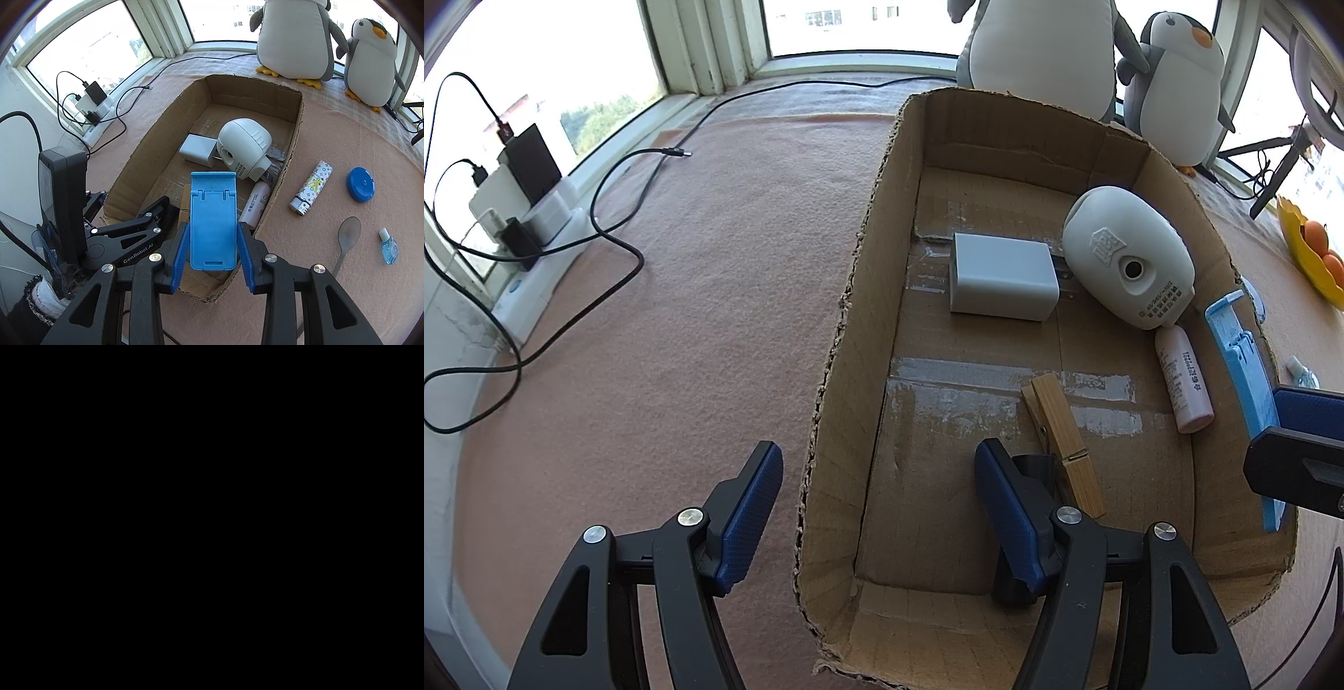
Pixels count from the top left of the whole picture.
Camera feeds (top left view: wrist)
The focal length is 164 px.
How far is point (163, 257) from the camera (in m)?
0.077
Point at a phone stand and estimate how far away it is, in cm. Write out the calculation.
Location: (213, 220)
Opposite edges: (190, 221), (237, 221)
Size in pixels = 237 - 190 = 47 px
Real size ~ 3.6 cm
Distance = focal length * real size / size in pixels = 164 * 3.6 / 47 = 12.6 cm
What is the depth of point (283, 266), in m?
0.068
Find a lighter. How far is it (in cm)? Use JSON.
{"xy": [311, 188], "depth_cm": 17.2}
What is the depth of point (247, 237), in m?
0.097
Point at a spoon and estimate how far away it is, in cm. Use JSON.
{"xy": [348, 239], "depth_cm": 13.9}
